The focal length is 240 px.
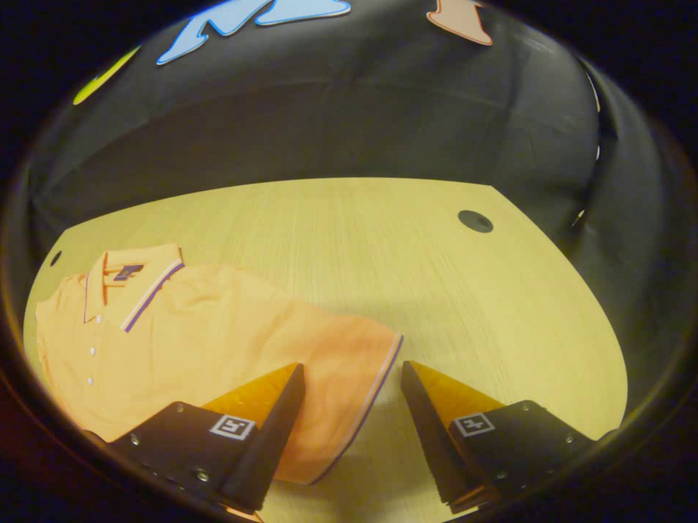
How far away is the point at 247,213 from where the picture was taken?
26.2 centimetres

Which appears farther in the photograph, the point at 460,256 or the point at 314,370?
the point at 460,256

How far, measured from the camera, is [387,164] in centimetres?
35.7

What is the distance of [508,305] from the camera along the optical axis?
179mm

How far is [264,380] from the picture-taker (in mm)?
104

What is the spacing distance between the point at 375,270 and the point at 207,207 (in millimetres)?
251

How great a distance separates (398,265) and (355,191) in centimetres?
15.6

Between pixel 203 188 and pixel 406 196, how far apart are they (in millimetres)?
331

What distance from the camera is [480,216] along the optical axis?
28.5 centimetres

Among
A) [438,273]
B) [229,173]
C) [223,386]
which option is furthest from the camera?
[229,173]

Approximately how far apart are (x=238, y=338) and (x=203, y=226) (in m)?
0.174

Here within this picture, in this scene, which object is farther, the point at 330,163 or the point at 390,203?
the point at 330,163

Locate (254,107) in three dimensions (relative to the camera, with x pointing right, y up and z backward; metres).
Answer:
(-0.140, 0.260, -0.252)

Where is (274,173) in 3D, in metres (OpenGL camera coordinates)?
(-0.120, 0.162, -0.338)

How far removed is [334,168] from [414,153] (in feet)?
0.460

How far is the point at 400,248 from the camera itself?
227 mm

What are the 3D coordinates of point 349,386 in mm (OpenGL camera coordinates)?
(0, -87, -125)

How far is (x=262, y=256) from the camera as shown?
211 mm

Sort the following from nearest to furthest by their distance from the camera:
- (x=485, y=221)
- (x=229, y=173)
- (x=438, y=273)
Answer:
(x=438, y=273) < (x=485, y=221) < (x=229, y=173)

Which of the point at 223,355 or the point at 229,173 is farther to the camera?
the point at 229,173

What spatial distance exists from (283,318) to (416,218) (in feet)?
0.649

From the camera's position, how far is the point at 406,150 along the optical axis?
0.341 metres

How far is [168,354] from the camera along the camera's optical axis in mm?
119
